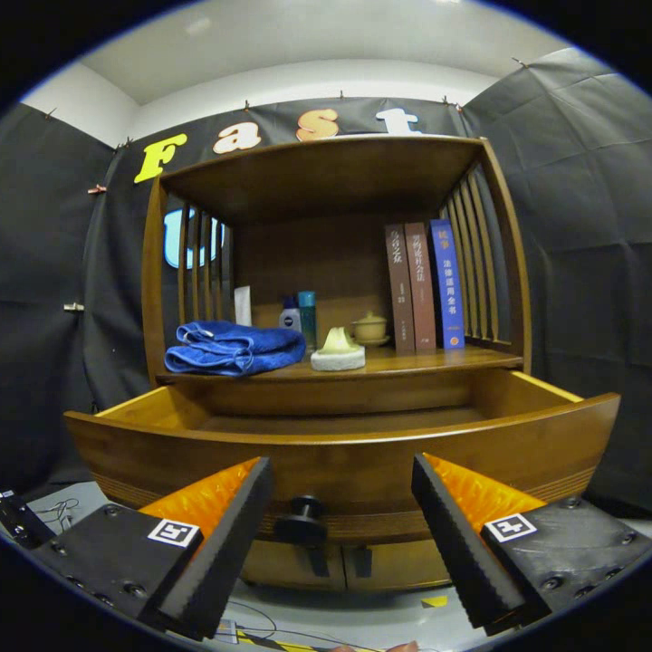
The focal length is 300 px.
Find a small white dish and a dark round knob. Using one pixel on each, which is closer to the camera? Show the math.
Small white dish: pixel (339, 352), depth ≈ 39.1 cm
Dark round knob: pixel (302, 510), depth ≈ 16.4 cm
Compare the depths: 16.4 < 39.1
Answer: dark round knob
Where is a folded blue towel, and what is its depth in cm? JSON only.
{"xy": [232, 349], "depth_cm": 40.3}
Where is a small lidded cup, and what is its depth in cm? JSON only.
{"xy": [371, 327], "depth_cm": 60.0}
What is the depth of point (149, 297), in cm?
37.6
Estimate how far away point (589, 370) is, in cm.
68.5
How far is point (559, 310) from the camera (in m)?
0.789
